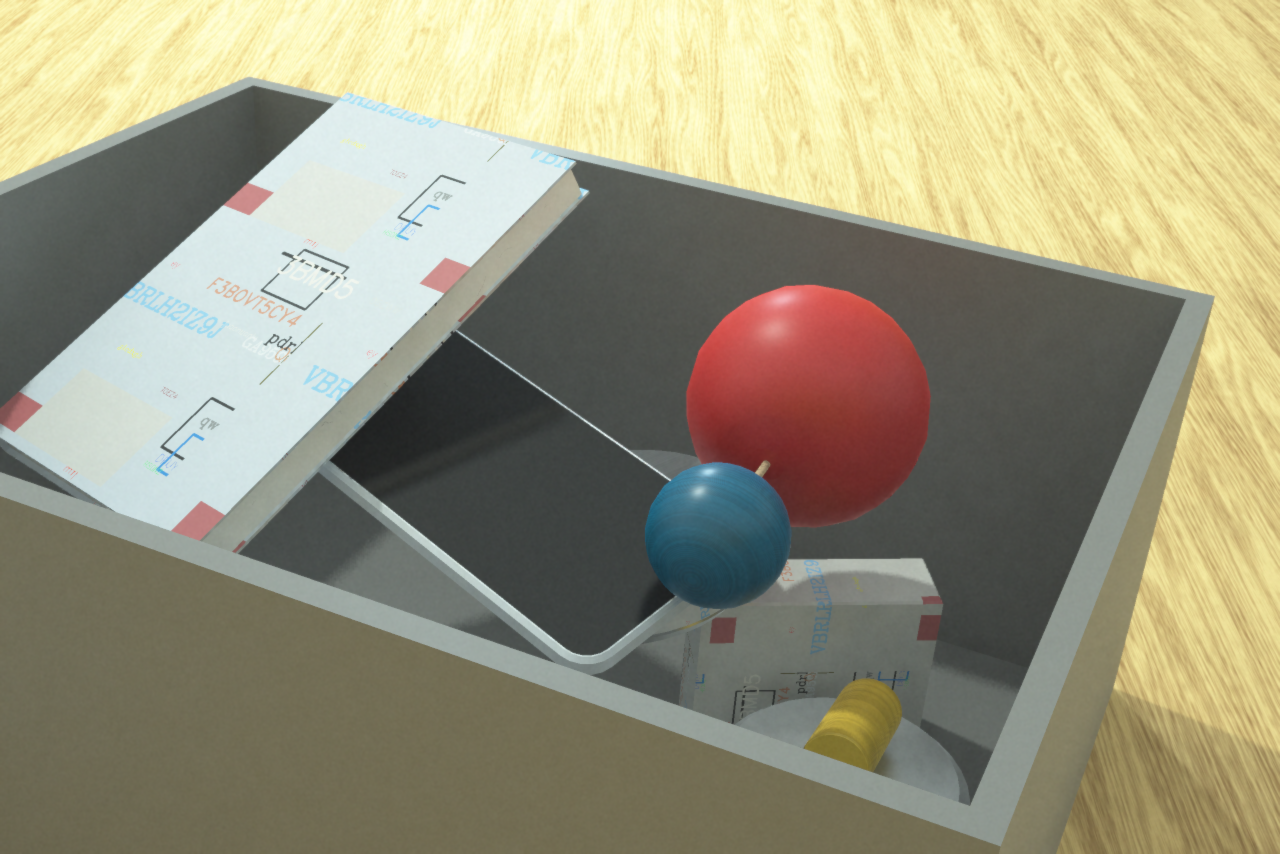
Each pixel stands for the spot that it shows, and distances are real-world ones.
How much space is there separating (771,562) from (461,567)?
0.095 meters

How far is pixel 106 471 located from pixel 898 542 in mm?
302

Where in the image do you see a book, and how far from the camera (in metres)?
[286,320], 0.551 metres

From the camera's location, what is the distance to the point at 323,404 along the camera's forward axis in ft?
1.692

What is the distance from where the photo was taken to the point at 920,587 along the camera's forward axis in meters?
0.581

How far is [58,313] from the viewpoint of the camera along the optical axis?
622mm

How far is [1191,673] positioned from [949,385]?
0.162 meters

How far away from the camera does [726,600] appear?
0.476 metres

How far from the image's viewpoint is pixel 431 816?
399 mm

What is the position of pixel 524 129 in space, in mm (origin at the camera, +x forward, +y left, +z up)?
(1164, 81, 208)

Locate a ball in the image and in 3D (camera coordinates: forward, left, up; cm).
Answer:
[718,536], at (46.6, -2.2, -3.1)

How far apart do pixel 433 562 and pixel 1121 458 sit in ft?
0.673

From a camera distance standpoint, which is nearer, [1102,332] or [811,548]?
[1102,332]

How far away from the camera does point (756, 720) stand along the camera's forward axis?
56.4cm

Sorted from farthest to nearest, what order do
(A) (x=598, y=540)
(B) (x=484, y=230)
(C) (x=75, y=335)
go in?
(C) (x=75, y=335) → (B) (x=484, y=230) → (A) (x=598, y=540)

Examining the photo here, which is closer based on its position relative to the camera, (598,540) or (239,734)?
(239,734)

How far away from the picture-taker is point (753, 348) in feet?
1.677

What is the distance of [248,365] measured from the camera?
1.775ft

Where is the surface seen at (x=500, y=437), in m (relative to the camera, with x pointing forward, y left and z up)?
(0.543, 0.045, -0.003)
